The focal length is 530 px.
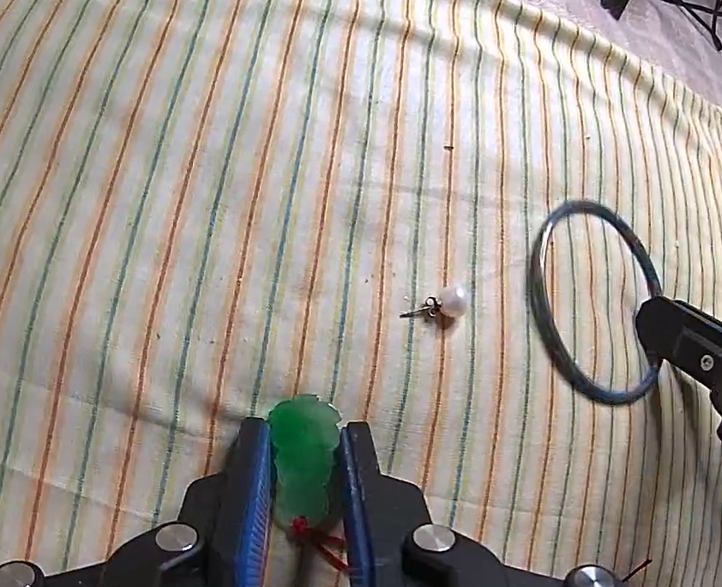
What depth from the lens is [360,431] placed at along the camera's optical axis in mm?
115

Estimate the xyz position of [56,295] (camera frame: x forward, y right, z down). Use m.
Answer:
(0.108, -0.070, 0.000)

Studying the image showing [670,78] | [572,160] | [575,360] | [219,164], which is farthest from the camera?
[670,78]

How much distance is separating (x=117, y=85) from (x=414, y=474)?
0.131 m

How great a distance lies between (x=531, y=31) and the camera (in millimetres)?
193

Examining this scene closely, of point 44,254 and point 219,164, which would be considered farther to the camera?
point 219,164

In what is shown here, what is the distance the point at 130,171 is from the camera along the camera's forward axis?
123mm

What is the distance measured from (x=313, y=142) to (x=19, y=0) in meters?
0.108

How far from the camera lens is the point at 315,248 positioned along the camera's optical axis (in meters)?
0.135

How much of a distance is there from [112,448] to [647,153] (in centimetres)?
22.5

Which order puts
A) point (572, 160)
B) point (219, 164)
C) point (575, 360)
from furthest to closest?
1. point (572, 160)
2. point (575, 360)
3. point (219, 164)

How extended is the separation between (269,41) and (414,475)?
0.131 meters

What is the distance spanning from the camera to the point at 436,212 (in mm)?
151

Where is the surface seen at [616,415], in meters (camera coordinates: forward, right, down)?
(0.156, 0.084, 0.039)

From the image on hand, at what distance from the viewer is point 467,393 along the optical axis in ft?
0.455

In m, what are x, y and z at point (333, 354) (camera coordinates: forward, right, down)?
(0.129, -0.007, 0.015)

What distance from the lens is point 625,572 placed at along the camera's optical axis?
0.143 m

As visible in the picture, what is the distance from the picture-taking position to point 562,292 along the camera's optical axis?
0.160 m

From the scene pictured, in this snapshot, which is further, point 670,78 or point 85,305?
point 670,78

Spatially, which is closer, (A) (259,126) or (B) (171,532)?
(B) (171,532)

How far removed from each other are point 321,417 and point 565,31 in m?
0.191

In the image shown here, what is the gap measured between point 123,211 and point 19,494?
0.073 m

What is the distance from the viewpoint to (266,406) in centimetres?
12.0
